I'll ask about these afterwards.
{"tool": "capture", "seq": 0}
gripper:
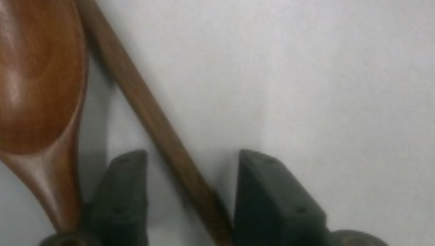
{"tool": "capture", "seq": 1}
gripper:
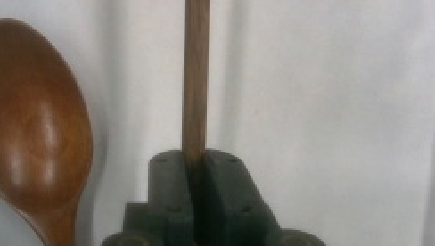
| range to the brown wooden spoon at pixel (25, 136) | 117 mm |
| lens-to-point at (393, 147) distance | 183 mm |
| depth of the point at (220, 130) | 158 mm |
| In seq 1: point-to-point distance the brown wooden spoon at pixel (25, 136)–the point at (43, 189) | 19 mm |
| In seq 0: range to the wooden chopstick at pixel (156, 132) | 102 mm |
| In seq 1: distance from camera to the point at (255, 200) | 77 mm |
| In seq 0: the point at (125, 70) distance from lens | 98 mm |
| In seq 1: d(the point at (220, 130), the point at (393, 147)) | 80 mm |
